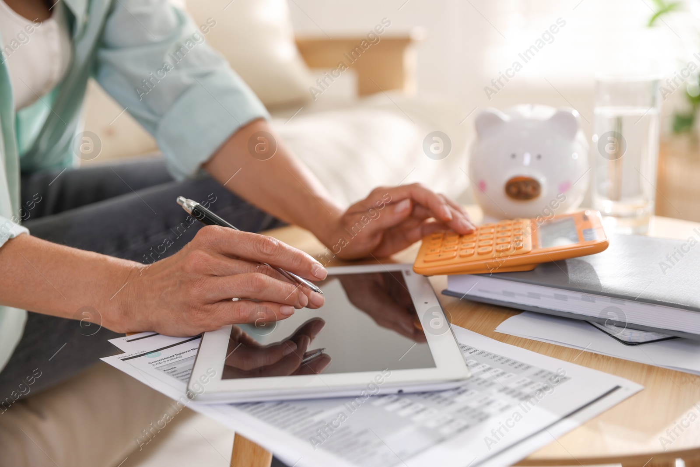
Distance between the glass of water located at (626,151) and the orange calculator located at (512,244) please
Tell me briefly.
Best guess: 26.4cm.
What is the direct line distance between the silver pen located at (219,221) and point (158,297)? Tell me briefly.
I get 8.5cm.
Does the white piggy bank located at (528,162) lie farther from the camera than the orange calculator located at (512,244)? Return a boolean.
True
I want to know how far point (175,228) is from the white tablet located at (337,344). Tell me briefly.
It's about 36.3cm.
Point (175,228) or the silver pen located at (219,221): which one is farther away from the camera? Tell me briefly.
Point (175,228) is deeper.
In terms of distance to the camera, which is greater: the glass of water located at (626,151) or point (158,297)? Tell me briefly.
My answer is the glass of water located at (626,151).
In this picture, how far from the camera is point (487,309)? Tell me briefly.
66.9cm or so.
